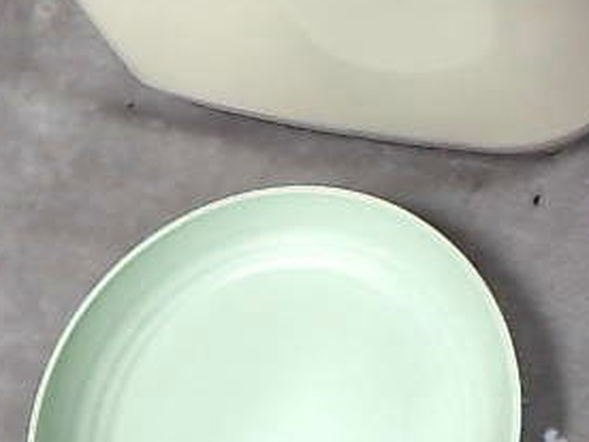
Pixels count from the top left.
**Need to know the nearer one: pixel (306, 428) or pixel (75, 161).**
Going with pixel (306, 428).

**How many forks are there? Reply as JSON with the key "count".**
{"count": 0}

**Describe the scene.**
A round, pale green dish sits on a mottled grey surface, with its lower part cut off by the edge of the photo. Above it is part of a smooth cream-coloured object with angled edges. The dish looks empty.

**Find the distance between the point at (274, 434) and the camera. (in centimeters)**
Maybe 38.1 centimetres.

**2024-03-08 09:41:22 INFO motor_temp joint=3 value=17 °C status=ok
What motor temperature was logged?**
The logged motor temperature was 17 °C.

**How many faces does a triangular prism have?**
Five faces

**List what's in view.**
Round mint-green dish, cream-coloured object, grey surface

**Kindly provide the distance between the point at (274, 434) and pixel (306, 428). (in centimeters)**
Close to 1.3 centimetres.

**I'm trying to figure out if pixel (216, 101) or pixel (75, 16) is closer to the camera. Which?**
Pixel (216, 101), by the look of it.

